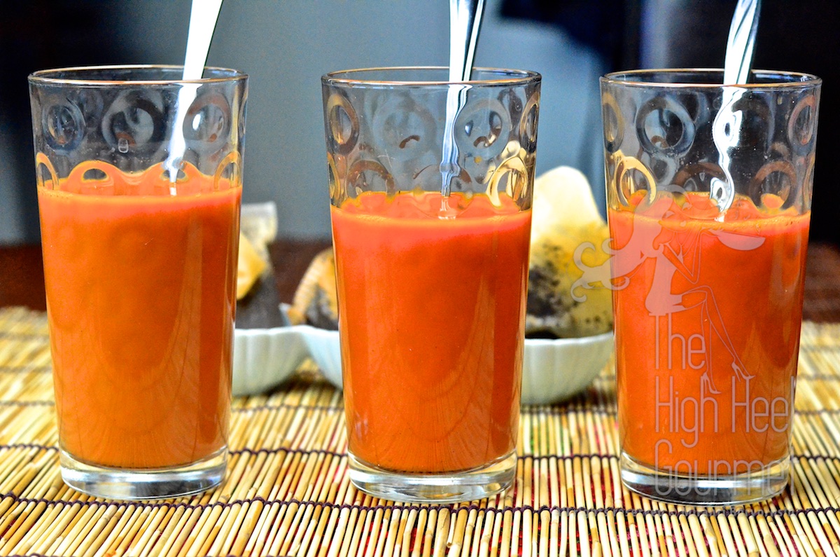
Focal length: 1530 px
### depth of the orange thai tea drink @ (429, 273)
roughly 48.4 cm

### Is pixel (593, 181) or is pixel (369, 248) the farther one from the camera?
pixel (593, 181)

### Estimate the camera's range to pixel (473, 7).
roughly 48.9 cm

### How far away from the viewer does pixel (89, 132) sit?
roughly 48.2 cm

